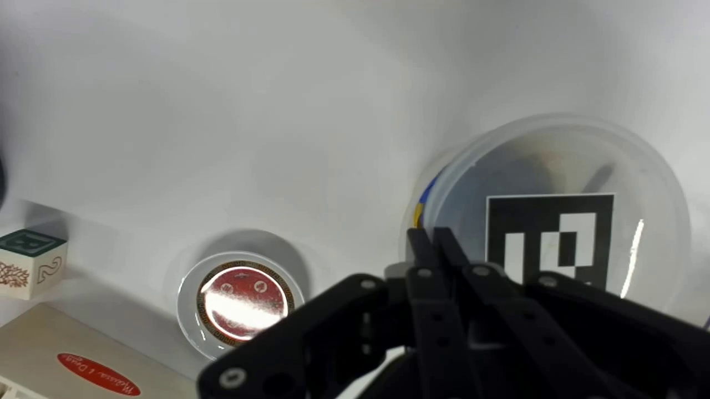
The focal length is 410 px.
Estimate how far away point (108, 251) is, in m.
0.277
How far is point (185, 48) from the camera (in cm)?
24.4
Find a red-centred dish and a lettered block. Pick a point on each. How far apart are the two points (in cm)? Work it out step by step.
Red-centred dish: pixel (188, 295), depth ≈ 27.7 cm
Lettered block: pixel (36, 266), depth ≈ 24.8 cm
Offset in the image plane ≈ 8.4 cm
Depth offset = 27.7 - 24.8 = 2.9 cm
Total distance = √(offset in the image plane² + depth offset²) = √(8.4² + 2.9²) = 8.9 cm
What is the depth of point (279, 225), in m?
0.272
